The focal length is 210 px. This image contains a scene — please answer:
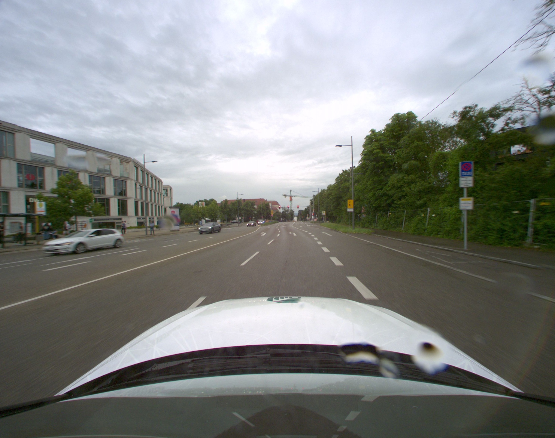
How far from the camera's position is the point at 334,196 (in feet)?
169

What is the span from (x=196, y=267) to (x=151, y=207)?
63816 millimetres

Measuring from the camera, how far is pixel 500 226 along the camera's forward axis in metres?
9.58

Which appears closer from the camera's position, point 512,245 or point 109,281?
point 109,281

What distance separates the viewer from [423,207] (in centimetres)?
1801

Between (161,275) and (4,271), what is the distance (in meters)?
7.26

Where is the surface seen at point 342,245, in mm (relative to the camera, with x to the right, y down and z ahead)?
(3551, 1596, 12118)

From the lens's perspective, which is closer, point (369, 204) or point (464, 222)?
point (464, 222)

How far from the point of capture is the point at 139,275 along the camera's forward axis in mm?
5879

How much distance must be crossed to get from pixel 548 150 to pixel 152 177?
7215cm

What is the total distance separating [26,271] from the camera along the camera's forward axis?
24.0 ft

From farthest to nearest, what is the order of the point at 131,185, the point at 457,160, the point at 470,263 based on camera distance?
the point at 131,185
the point at 457,160
the point at 470,263

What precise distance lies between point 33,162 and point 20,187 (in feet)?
12.7

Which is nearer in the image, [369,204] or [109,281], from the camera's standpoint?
[109,281]

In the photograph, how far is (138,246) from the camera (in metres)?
15.4

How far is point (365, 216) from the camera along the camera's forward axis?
2939 centimetres

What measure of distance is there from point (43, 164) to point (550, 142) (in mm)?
52863

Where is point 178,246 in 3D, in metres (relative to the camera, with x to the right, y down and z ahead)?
(-6.99, 1.92, 14.08)

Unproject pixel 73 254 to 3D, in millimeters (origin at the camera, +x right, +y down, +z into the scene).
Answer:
(-12420, 2187, 12439)

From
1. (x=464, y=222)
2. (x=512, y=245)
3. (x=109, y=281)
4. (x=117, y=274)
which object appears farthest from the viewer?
(x=464, y=222)

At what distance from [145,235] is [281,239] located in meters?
20.3

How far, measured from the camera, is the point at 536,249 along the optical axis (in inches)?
328

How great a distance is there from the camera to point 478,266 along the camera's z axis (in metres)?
6.38
